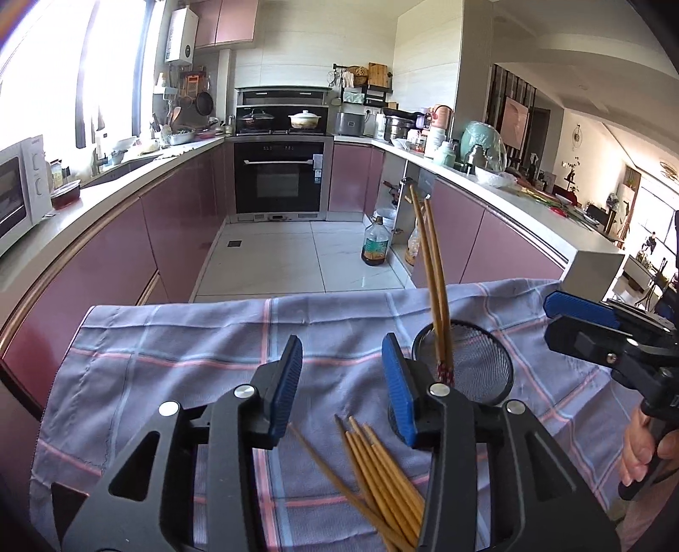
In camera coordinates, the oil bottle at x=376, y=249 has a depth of 69.9 in.
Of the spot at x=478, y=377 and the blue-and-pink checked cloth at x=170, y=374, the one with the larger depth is the spot at x=478, y=377.
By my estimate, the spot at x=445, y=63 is 50.5 in from the camera.
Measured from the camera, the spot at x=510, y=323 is 13.8 in away.
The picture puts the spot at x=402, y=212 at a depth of 67.2 in.
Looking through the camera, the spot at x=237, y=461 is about 1.9 in away.
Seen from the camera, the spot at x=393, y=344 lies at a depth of 4.4 in.
